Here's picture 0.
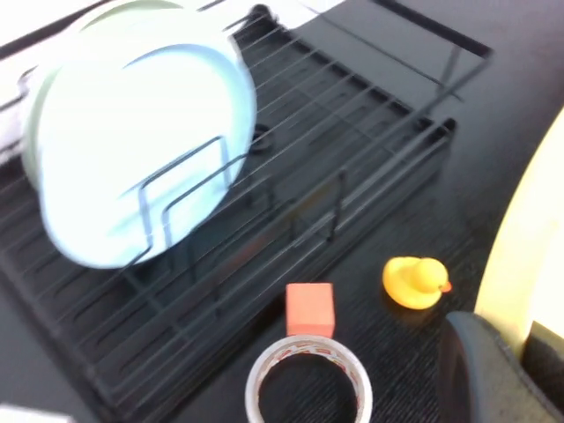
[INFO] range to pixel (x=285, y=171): 562mm
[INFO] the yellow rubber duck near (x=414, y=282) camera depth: 454mm
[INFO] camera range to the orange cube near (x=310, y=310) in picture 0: 433mm
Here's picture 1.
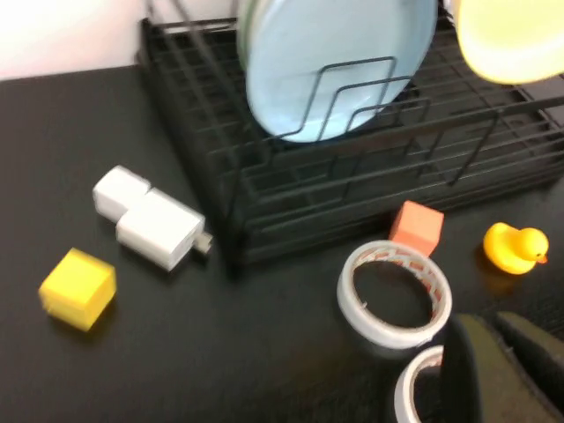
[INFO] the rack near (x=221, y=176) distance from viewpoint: 499mm
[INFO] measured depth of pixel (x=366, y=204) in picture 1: 511mm
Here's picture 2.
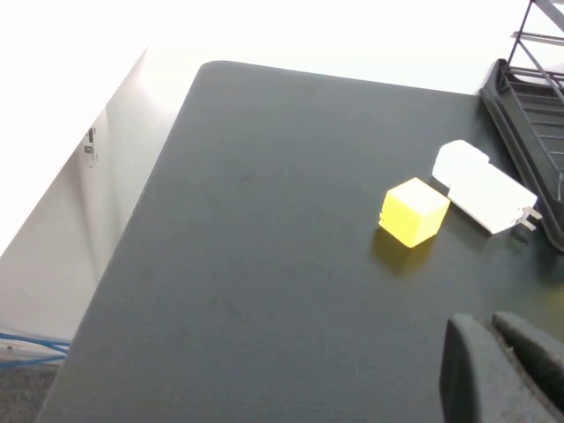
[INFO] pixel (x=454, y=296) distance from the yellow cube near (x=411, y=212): 71mm
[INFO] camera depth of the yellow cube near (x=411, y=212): 416mm
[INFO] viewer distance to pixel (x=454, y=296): 392mm
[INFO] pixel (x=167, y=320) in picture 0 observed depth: 450mm
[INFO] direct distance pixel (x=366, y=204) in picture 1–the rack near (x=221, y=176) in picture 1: 141mm
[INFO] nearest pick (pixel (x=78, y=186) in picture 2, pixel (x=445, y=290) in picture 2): Pixel (x=445, y=290) in picture 2
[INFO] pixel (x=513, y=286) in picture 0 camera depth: 104mm
